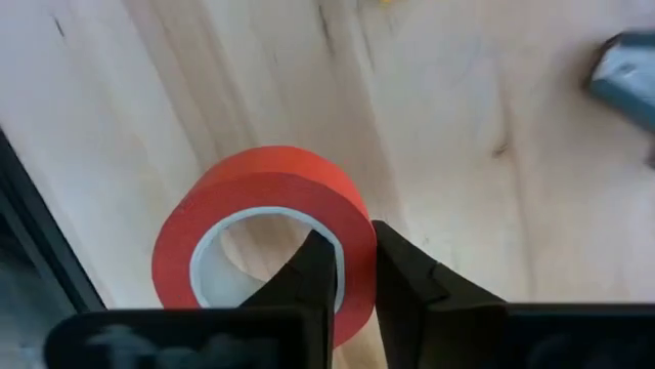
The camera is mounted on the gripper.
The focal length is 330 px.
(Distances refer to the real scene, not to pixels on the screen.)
Distance (point (536, 92), point (614, 43))	2.4 centimeters.
point (556, 202) vs point (239, 187) nearer	Point (239, 187).
point (322, 255) camera depth	8.0 centimeters.
